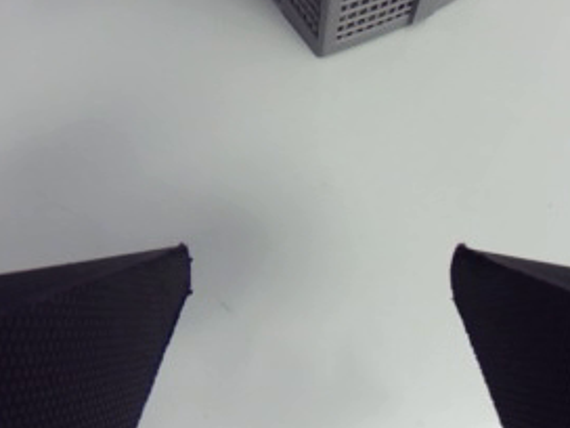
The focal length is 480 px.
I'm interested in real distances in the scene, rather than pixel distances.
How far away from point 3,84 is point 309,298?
23.8cm

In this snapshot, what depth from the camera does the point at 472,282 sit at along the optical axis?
0.311 feet

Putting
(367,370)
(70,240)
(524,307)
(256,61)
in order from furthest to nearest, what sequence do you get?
(256,61)
(70,240)
(367,370)
(524,307)

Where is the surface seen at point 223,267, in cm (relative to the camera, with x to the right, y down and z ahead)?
(-3.1, 2.7, 23.5)

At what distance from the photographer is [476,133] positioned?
0.843 feet

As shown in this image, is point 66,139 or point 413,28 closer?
point 66,139

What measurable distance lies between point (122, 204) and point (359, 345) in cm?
14.0

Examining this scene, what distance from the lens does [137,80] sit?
270 mm

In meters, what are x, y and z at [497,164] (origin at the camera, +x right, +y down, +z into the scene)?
(0.120, -0.025, 0.251)

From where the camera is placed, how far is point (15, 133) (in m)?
0.26

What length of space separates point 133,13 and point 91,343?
0.900ft

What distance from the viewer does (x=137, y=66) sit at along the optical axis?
0.27 metres

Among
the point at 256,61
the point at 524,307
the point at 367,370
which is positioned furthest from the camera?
the point at 256,61

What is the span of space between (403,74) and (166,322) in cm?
22.3

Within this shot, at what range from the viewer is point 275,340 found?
0.22m

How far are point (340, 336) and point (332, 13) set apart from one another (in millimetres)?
164

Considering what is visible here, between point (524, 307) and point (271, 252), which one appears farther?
point (271, 252)

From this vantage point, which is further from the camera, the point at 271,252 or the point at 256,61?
the point at 256,61

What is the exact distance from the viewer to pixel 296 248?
0.781 feet

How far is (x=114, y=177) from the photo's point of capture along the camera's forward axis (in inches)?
9.85

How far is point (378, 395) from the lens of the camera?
214mm

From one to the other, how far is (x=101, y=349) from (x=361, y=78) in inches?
9.18

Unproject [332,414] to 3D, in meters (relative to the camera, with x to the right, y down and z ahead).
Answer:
(0.020, 0.096, 0.212)
